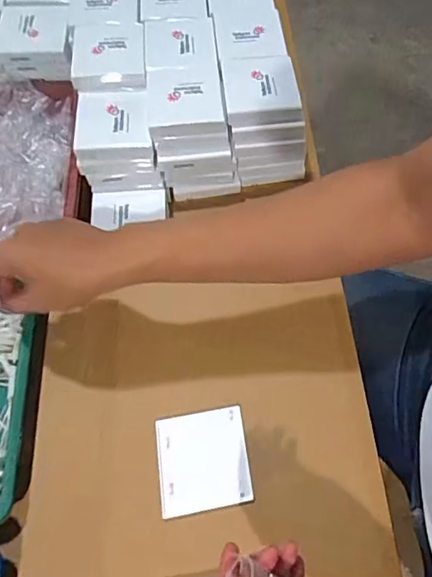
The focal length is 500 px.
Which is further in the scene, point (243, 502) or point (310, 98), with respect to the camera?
point (310, 98)

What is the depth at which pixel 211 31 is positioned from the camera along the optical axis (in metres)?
0.586

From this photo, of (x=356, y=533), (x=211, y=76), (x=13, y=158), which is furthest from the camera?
(x=13, y=158)

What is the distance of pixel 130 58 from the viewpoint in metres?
0.578

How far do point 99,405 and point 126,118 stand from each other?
0.312 m

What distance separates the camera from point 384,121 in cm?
160.0

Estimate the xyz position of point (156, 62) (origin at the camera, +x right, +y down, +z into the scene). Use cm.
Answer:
(-7.2, -27.1, 57.6)

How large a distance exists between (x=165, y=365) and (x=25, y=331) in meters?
0.154

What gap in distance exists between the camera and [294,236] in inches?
16.59

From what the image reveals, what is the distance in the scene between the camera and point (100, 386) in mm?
565

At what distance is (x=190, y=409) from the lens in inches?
21.53

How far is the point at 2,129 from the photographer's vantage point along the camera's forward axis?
2.109ft

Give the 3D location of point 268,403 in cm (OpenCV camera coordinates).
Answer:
(5.7, 11.7, 55.0)

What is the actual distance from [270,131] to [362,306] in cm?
23.3

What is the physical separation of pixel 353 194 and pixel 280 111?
0.196 metres

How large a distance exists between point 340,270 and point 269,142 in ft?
0.694

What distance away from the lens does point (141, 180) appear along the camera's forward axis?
606 millimetres

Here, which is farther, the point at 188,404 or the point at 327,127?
the point at 327,127

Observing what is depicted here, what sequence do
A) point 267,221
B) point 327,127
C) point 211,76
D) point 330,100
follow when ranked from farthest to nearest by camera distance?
point 330,100 → point 327,127 → point 211,76 → point 267,221

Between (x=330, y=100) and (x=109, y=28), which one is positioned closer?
(x=109, y=28)

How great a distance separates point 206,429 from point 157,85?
15.07 inches

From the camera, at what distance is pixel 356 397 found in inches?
21.74

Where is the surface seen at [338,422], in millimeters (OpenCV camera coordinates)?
(129, 136, 543)
